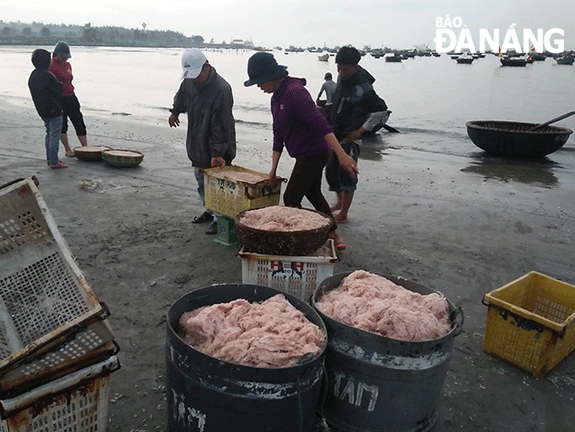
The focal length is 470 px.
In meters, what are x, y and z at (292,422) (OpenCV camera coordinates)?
(0.03, 1.06, 2.43)

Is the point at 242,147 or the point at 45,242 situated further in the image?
the point at 242,147

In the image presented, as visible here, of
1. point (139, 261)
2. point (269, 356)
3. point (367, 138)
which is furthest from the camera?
point (367, 138)

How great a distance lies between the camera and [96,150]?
31.8 feet

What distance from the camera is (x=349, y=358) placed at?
107 inches

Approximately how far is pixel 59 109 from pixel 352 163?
22.0 ft

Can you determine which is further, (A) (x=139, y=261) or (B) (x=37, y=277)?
(A) (x=139, y=261)

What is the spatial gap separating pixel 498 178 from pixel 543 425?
8391 mm

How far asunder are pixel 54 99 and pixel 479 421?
8.45 meters

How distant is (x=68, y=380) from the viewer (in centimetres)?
240

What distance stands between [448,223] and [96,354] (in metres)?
5.78

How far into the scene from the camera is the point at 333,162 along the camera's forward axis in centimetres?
676

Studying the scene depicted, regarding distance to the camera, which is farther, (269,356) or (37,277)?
(37,277)

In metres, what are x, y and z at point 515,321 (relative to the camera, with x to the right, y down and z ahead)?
(1.74, 0.80, 3.60)

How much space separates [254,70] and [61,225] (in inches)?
139

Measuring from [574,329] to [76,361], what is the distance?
355 centimetres

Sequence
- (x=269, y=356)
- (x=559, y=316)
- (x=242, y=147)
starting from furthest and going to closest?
(x=242, y=147)
(x=559, y=316)
(x=269, y=356)

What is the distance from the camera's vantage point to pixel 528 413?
3222 millimetres

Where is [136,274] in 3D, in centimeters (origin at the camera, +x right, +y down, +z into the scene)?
(-159, 61, 497)

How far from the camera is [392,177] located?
10.4 metres

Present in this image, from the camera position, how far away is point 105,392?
104 inches

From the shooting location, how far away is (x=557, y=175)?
452 inches

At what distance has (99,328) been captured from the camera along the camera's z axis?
7.95ft
